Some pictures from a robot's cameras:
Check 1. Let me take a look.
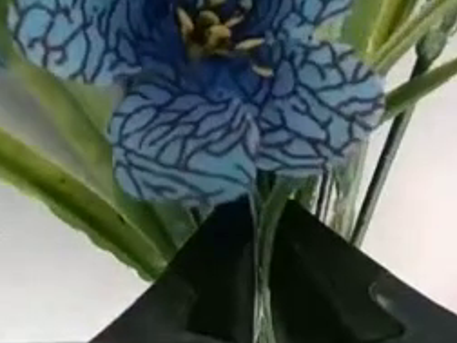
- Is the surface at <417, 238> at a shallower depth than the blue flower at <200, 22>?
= no
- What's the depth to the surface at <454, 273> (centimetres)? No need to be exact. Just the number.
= 18
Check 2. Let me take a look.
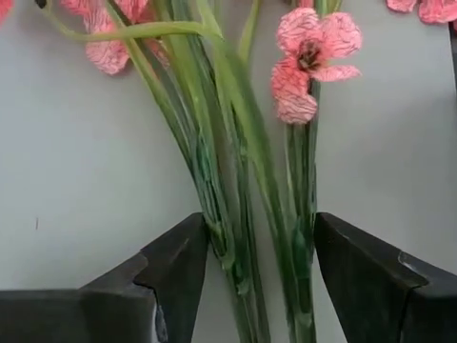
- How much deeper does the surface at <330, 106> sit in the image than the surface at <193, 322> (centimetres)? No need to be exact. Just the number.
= 4
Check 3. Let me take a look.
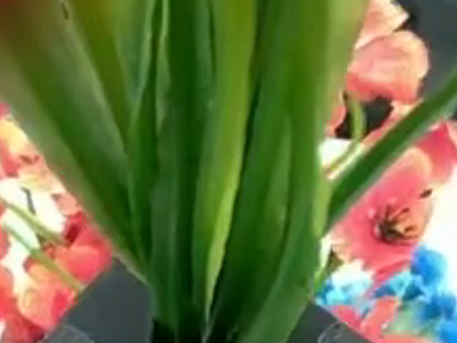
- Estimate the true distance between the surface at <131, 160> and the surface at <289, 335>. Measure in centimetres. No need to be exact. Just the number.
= 3
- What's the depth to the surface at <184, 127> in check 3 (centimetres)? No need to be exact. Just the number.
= 8
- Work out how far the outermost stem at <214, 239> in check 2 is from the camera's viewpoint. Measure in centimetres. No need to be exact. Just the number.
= 11
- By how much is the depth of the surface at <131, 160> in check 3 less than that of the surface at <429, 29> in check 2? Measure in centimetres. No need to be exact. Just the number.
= 6
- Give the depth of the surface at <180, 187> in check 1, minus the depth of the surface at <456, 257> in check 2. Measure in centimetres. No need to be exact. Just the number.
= -4
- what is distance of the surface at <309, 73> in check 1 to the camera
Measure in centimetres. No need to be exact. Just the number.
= 8
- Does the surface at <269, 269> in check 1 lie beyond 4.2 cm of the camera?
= yes
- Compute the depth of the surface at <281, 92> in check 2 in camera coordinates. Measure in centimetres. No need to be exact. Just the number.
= 11
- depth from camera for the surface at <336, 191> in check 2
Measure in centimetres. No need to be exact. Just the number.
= 12
